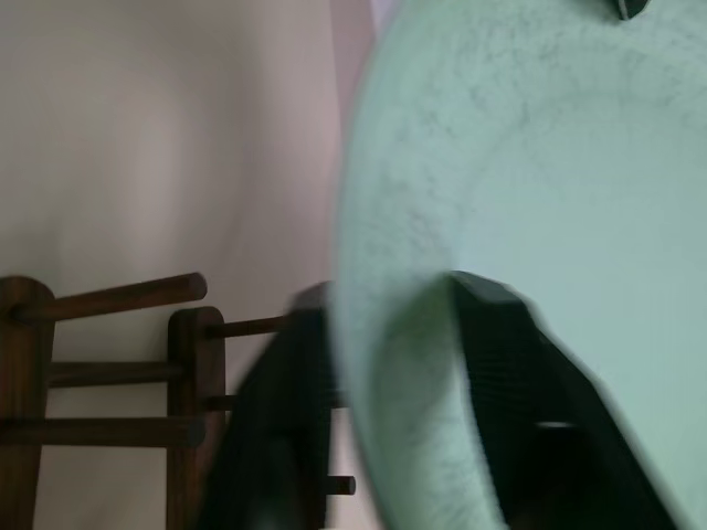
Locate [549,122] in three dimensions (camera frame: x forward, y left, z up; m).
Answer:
(0.114, -0.053, 0.038)

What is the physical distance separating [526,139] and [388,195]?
4.7 centimetres

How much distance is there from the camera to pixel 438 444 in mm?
94

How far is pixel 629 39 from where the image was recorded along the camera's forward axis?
0.396 feet

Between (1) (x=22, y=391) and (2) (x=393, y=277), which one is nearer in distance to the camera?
(2) (x=393, y=277)

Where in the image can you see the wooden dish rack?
[112,375]

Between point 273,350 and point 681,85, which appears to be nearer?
point 273,350

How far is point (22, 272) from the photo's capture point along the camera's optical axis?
0.474ft

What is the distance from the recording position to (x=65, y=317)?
0.431ft

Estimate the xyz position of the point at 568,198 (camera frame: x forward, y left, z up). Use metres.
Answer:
(0.114, -0.058, 0.018)

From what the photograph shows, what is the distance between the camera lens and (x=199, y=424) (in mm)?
119

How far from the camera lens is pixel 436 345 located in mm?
94

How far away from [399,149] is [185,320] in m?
0.139

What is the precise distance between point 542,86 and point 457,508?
0.344ft

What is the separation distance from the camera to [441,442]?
3.72 inches

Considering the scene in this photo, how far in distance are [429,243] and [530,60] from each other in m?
0.057

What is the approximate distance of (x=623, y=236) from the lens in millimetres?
118
